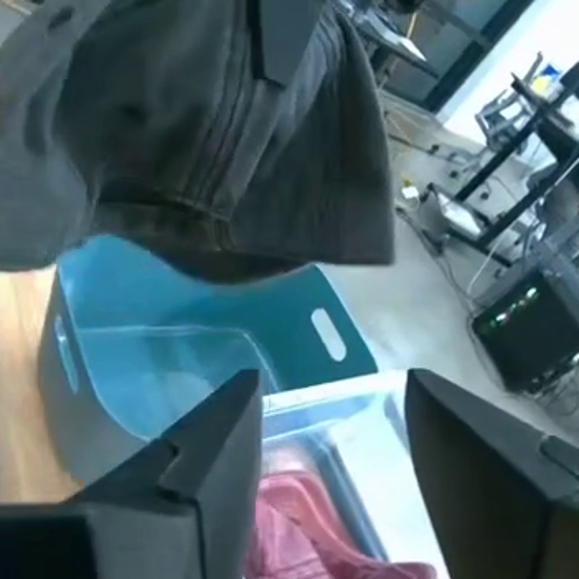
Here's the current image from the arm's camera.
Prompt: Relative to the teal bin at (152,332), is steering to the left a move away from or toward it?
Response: Toward.

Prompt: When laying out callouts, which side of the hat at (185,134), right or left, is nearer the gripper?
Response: Right.

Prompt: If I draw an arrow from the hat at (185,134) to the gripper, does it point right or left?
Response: Right.

